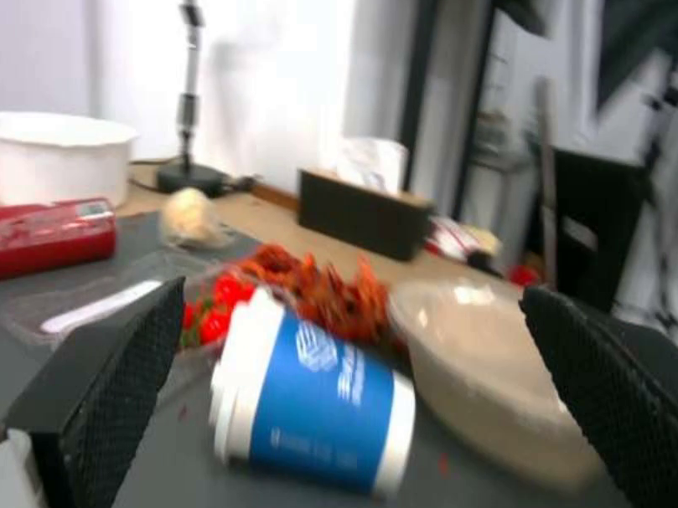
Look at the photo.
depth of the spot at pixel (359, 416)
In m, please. ~0.249 m.
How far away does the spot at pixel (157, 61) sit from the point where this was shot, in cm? ~106.6 cm.
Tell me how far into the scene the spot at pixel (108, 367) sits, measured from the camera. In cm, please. ~7.9 cm.
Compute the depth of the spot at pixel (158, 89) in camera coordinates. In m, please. ~1.080 m.
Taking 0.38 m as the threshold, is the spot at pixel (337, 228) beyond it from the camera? Yes.
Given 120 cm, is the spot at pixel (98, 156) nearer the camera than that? Yes.
